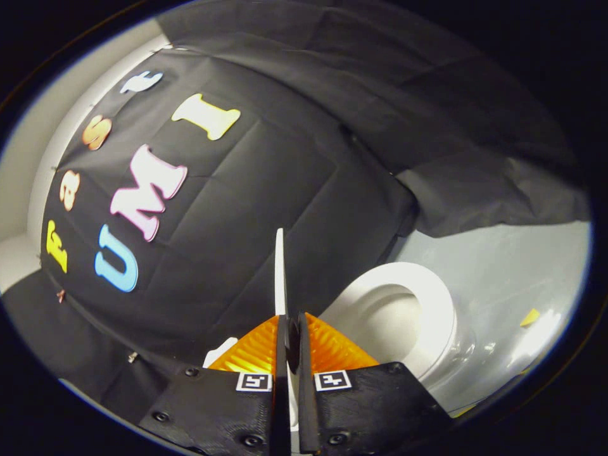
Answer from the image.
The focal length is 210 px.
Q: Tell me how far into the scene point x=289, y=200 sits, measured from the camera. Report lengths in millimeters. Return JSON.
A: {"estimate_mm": 734}
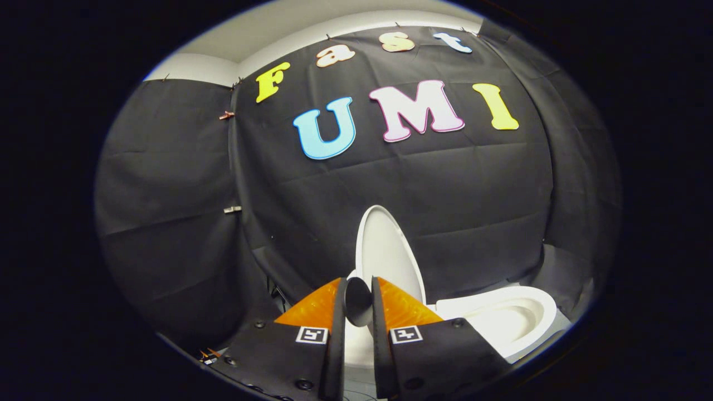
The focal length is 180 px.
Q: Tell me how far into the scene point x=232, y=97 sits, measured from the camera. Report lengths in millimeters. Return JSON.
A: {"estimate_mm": 880}
